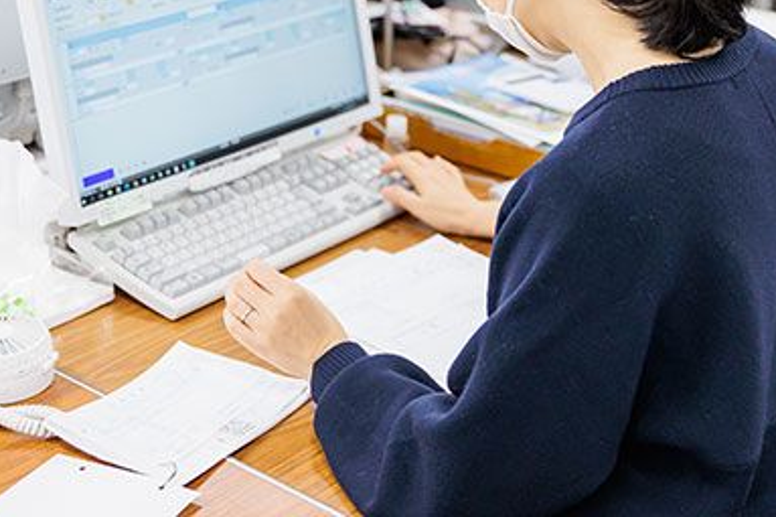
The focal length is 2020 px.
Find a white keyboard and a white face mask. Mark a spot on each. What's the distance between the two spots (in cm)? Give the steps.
White keyboard: pixel (240, 226), depth ~ 216.1 cm
White face mask: pixel (507, 17), depth ~ 183.6 cm
Gap in the image plane ~ 34.3 cm
Depth gap = 216.1 - 183.6 = 32.5 cm
Distance = sqrt(gap in the image plane**2 + depth gap**2) = sqrt(34.3**2 + 32.5**2) = 47.3 cm
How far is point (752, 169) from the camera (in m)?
1.717
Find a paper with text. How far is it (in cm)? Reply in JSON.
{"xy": [181, 414], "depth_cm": 187.5}
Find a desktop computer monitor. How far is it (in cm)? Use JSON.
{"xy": [193, 43], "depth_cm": 215.3}
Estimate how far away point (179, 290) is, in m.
2.043
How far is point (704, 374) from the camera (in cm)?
169.4
